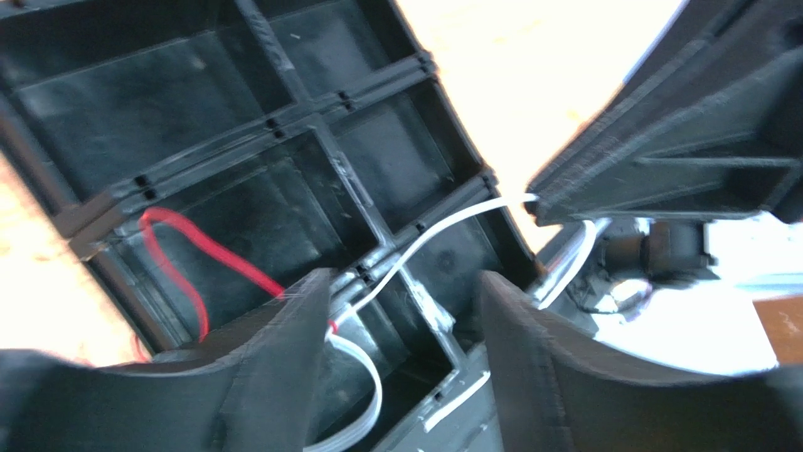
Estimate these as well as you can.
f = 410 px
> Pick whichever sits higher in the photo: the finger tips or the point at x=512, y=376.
the finger tips
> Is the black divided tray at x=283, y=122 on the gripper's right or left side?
left
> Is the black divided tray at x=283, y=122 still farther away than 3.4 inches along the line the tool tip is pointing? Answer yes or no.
yes
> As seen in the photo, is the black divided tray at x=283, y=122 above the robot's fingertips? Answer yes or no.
yes
